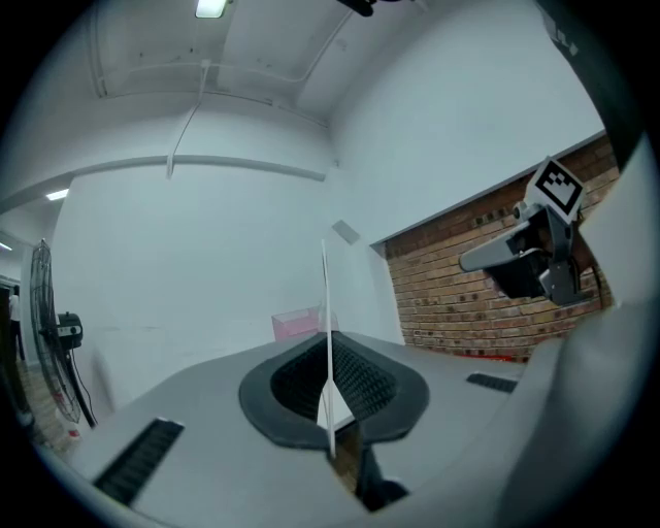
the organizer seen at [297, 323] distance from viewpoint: 840 millimeters.
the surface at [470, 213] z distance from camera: 666 millimeters.
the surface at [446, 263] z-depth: 814 millimeters.
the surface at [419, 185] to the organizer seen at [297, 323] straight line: 1068 millimeters.
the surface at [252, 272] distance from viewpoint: 830 millimeters.
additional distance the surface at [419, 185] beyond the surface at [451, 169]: 165 millimeters.
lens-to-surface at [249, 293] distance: 795 millimeters.
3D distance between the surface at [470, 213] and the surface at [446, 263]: 323 millimeters.
